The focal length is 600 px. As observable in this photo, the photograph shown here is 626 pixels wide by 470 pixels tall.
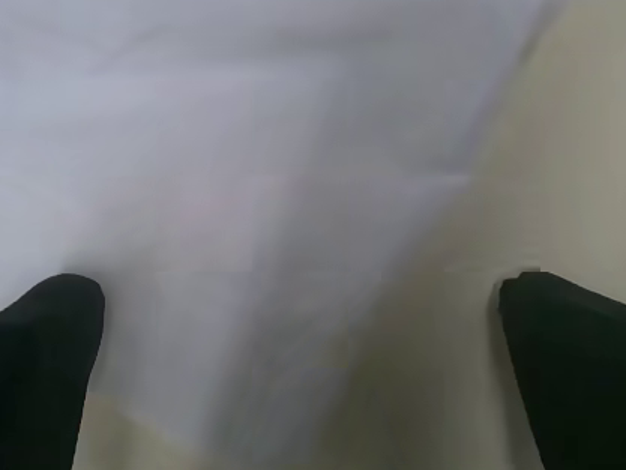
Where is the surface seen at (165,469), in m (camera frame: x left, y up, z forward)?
(0.025, -0.040, 0.097)

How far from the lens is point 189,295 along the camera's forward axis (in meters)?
0.101

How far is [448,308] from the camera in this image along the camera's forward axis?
0.335 ft

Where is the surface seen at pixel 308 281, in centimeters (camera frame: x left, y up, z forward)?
(0.1, -0.8, 10.0)

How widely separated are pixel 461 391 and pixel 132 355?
5.6cm

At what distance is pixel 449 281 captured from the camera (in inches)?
4.03

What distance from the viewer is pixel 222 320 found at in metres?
0.099

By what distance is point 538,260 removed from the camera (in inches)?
3.99

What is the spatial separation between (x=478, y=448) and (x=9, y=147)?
100mm

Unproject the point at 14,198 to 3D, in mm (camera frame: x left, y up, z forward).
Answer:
(57, 7, 107)

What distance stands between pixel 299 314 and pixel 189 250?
22 millimetres

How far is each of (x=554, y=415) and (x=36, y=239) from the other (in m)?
0.090

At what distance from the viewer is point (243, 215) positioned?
0.100 meters

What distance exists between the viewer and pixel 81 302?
0.100 m

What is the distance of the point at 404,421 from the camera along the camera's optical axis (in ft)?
0.323

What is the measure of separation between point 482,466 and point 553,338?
0.026 meters

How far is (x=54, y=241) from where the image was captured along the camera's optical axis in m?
0.104

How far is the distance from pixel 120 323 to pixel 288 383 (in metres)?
0.031
